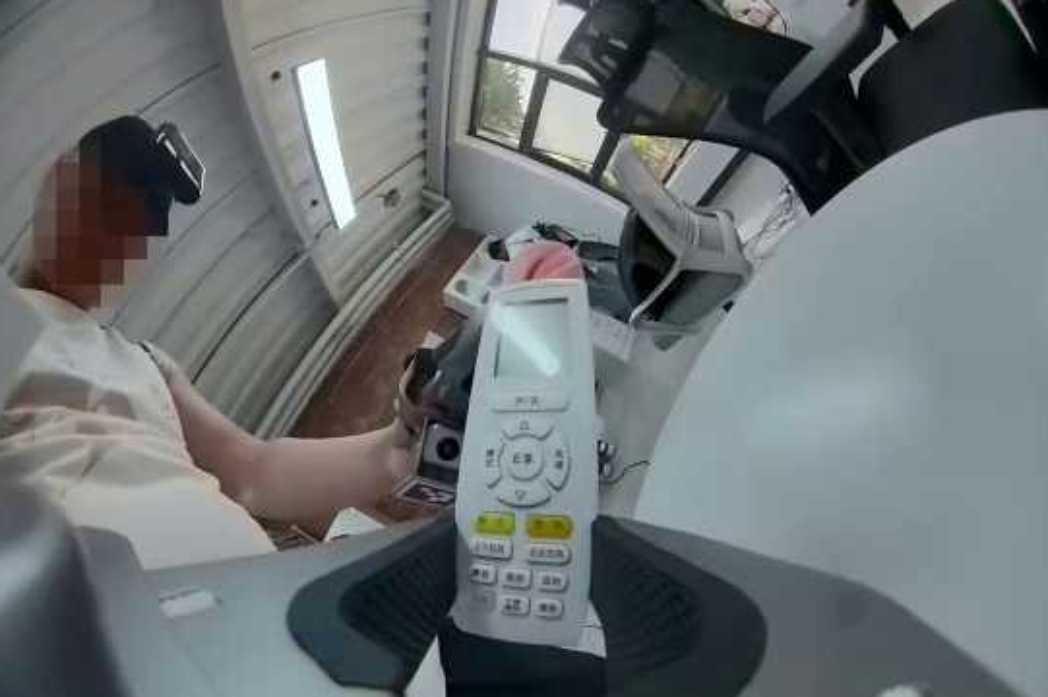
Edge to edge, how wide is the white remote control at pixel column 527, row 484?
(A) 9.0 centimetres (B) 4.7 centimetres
B
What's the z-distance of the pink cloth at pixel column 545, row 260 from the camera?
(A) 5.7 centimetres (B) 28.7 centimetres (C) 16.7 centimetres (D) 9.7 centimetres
C
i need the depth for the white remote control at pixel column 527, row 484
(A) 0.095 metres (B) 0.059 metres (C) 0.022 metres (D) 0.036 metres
A
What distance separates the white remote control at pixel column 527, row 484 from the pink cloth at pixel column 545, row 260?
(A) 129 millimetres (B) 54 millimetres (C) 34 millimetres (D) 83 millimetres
A
